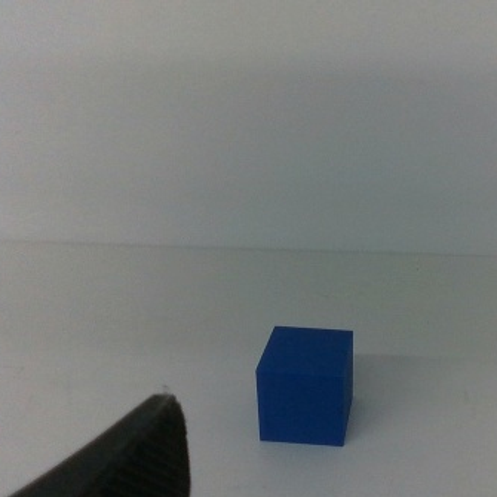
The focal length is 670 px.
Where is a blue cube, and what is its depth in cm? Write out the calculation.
Position in the image: (306, 364)
Edges: (300, 443), (307, 328)
Apparent span = √((307 − 300)² + (443 − 328)²) = 115 px
Real span ≈ 6.9 cm
Depth = focal length × real span / apparent span = 670 × 6.9 / 115 = 40.2 cm
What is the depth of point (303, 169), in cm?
63.0
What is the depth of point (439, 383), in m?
0.458
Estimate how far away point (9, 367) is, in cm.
46.8
